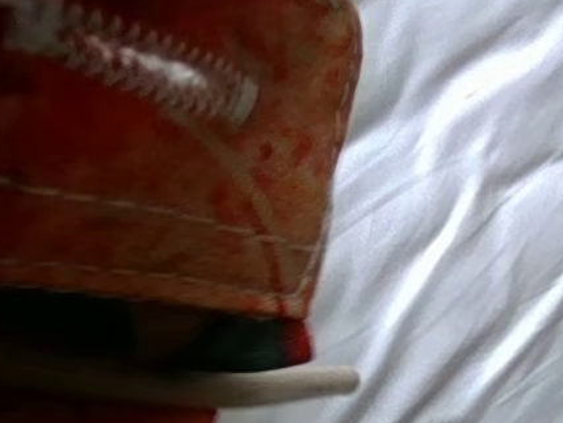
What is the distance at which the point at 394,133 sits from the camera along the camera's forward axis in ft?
1.270

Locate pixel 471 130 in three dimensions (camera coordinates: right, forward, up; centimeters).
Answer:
(8.9, 39.9, 3.9)

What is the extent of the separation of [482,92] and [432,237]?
0.072 meters

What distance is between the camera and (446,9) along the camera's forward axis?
0.387m

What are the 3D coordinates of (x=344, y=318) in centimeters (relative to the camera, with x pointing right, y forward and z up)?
(2.9, 39.3, -4.9)

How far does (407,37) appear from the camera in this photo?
383 mm

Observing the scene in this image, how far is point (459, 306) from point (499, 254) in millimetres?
33

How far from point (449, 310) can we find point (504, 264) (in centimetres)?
3.7

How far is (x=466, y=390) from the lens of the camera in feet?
1.368

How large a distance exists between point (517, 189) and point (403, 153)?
65mm

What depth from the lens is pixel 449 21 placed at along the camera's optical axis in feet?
1.273

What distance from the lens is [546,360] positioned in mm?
430

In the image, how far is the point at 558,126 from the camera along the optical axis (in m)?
0.412

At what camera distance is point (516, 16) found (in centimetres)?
39.7

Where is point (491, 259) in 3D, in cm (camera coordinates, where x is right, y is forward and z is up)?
(10.2, 41.0, -2.3)

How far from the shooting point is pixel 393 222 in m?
0.393
